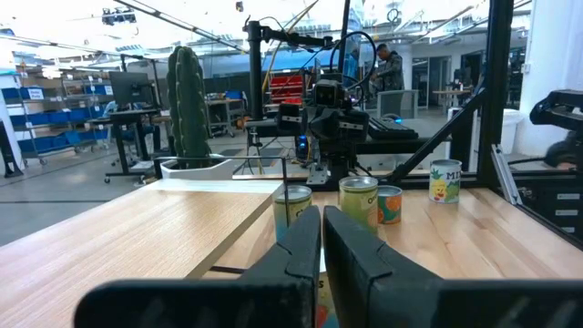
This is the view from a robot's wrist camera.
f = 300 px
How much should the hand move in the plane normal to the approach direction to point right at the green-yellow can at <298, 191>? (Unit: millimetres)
Left by 5 mm; down by 127 mm.
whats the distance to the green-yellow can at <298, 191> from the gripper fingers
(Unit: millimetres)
Approximately 324 mm.
